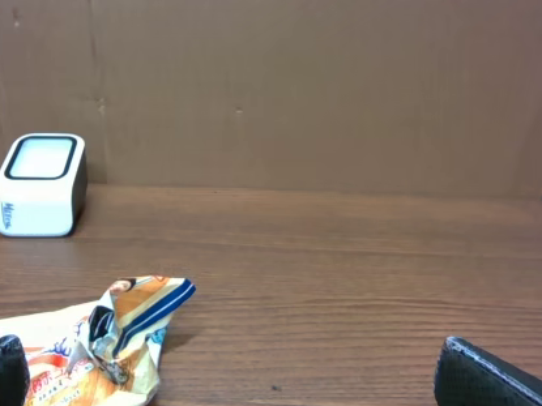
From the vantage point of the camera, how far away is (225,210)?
22.35 inches

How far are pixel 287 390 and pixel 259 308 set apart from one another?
0.09 metres

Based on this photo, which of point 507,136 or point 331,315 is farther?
point 507,136

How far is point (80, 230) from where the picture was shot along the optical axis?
1.606 ft

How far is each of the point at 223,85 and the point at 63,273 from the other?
1.052 ft

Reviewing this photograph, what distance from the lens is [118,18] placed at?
0.53 metres

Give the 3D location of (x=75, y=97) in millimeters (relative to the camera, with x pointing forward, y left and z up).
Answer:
(565, 273, 148)

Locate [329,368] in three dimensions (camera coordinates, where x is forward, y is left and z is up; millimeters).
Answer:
(335, -45, -129)

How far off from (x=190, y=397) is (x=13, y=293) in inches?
8.24

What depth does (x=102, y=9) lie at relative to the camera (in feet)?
1.71

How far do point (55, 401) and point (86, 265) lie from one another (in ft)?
0.69

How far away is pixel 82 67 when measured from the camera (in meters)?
0.55

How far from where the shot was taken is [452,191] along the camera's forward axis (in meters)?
0.68

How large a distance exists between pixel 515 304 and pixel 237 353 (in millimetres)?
281

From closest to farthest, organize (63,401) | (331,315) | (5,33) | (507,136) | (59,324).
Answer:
(63,401), (59,324), (331,315), (5,33), (507,136)

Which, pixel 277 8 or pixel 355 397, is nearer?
pixel 355 397

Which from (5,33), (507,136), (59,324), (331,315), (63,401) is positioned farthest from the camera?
(507,136)

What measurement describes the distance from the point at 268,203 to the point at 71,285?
290 millimetres

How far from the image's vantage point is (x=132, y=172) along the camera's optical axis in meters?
0.62

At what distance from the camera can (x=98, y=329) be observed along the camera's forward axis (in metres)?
0.27

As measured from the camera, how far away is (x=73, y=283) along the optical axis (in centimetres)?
39.8

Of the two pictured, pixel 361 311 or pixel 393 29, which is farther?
pixel 393 29

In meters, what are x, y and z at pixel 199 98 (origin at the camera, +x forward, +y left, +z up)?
(0.582, 0.100, 0.145)
